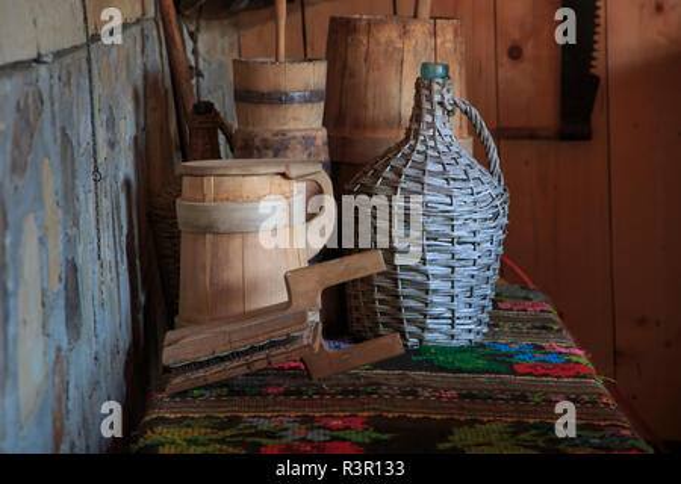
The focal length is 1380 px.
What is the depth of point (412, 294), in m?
1.904
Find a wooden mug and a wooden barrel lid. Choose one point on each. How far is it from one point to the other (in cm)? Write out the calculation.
Wooden mug: pixel (242, 232), depth ≈ 179.2 cm
Wooden barrel lid: pixel (250, 168), depth ≈ 178.9 cm
Gap in the image plane ≈ 8.3 cm
Depth gap = 179.2 - 178.9 = 0.3 cm
Straight-line distance = √(gap in the image plane² + depth gap²) = √(8.3² + 0.3²) = 8.3 cm
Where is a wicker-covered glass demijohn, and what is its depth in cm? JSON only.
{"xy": [445, 227], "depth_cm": 187.2}
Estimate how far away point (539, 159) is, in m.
2.705
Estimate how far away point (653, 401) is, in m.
2.767
